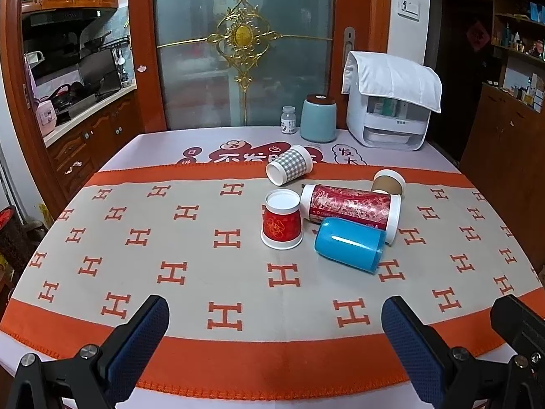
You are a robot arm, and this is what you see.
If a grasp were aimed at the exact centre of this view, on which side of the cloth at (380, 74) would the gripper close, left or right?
Left.
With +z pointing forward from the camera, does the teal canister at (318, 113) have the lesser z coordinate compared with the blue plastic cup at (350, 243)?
No.
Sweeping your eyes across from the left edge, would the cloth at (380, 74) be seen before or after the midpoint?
After.
